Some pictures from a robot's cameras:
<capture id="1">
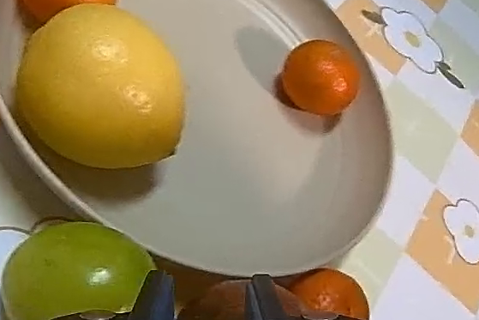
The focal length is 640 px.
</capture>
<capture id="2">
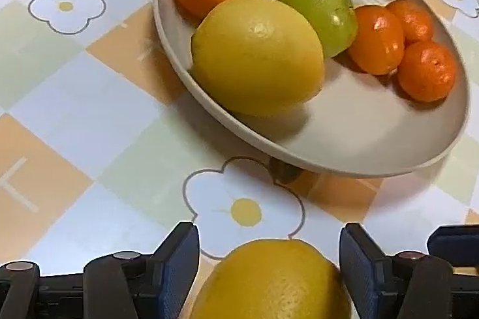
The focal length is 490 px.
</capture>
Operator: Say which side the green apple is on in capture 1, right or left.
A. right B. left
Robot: B
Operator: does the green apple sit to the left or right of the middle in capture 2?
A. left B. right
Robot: B
